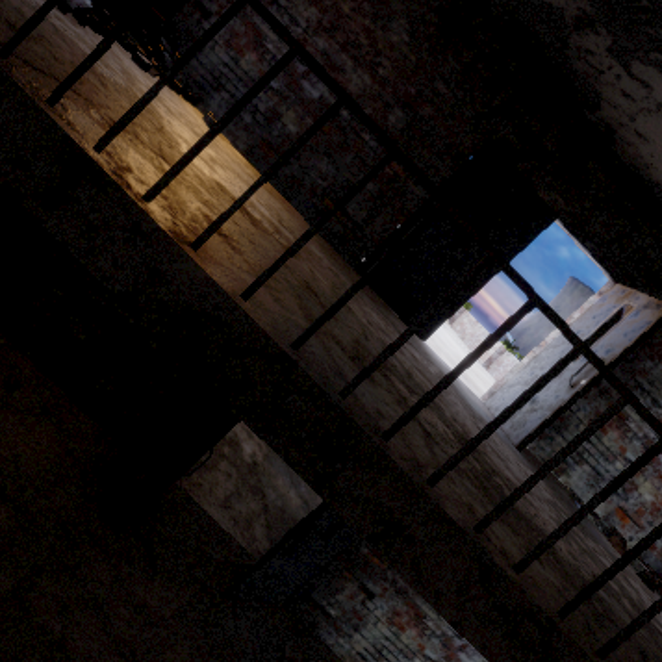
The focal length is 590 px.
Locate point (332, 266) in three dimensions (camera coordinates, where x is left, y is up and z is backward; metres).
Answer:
(-0.02, 0.65, -5.64)

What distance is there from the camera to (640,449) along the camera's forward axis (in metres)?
7.95

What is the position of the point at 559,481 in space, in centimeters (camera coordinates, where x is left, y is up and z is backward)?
(-276, -173, -777)

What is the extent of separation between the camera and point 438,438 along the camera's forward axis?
343cm

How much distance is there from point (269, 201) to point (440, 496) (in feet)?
11.9

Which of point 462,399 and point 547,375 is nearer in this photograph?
point 547,375

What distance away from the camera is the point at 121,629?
5712mm

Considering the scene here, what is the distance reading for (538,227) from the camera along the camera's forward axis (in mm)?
6913

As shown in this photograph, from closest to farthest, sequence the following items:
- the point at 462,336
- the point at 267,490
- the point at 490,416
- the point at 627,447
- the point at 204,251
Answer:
the point at 204,251 → the point at 490,416 → the point at 627,447 → the point at 267,490 → the point at 462,336

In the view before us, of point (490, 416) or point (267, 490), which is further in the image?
point (267, 490)

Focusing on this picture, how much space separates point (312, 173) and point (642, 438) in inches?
207

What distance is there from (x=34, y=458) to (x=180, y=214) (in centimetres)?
471

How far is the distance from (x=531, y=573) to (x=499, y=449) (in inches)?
102

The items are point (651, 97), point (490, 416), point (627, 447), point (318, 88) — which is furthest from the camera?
point (627, 447)

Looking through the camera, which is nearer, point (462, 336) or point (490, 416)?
point (490, 416)

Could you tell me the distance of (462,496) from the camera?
286 cm

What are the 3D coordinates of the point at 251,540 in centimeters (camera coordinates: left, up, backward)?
(107, -267, -844)

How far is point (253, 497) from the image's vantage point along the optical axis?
928 cm

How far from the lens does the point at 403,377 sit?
404 centimetres

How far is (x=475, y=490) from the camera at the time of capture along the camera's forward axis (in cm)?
319

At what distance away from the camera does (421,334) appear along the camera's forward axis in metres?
7.24

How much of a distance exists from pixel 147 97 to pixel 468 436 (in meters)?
3.27

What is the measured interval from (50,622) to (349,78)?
595cm
